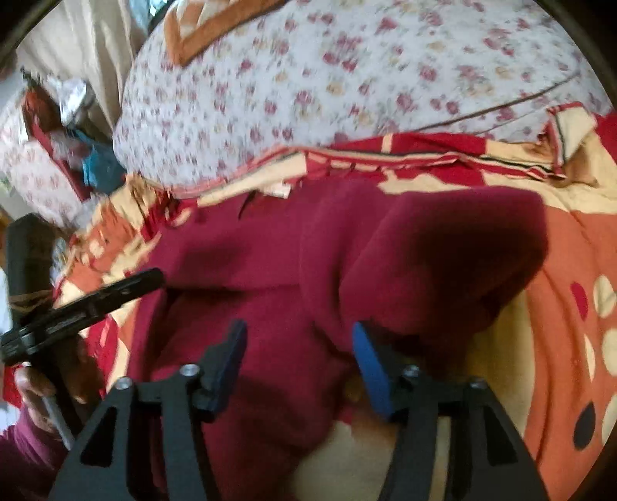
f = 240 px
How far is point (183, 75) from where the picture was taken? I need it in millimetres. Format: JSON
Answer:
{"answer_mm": 367}
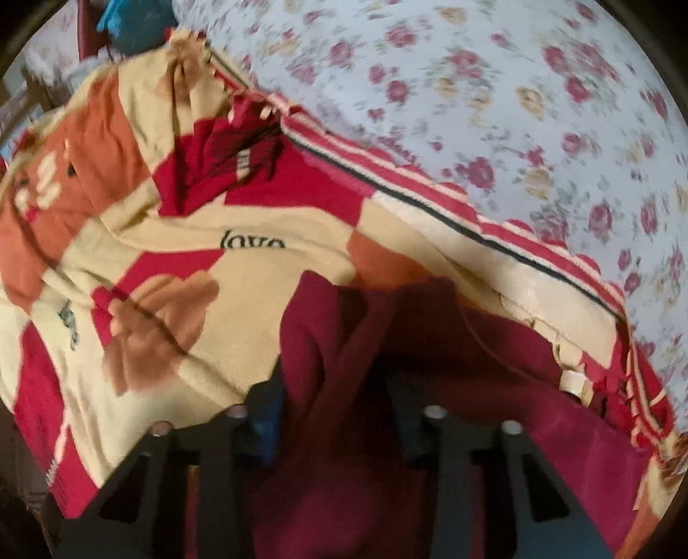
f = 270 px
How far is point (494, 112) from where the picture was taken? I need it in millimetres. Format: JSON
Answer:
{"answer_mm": 132}
